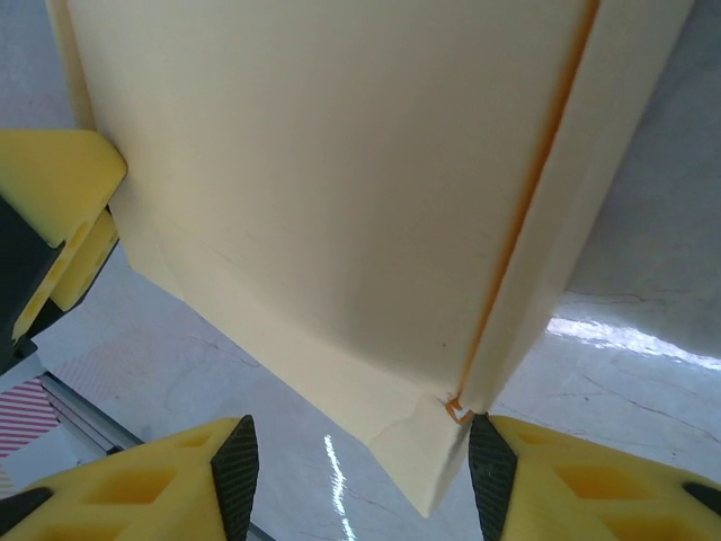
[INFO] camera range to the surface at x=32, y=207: 114mm.
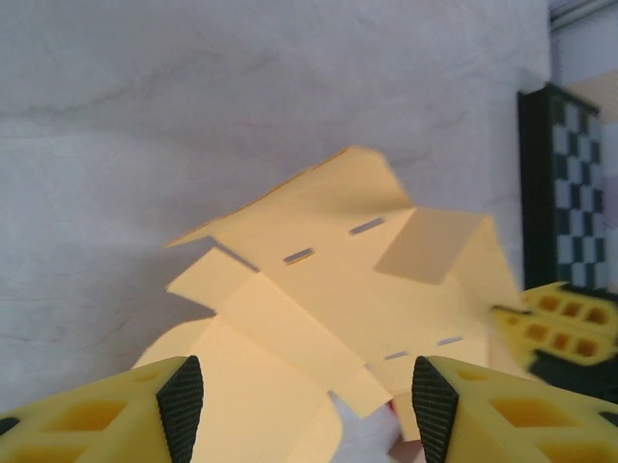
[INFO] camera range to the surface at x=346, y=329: 288mm.
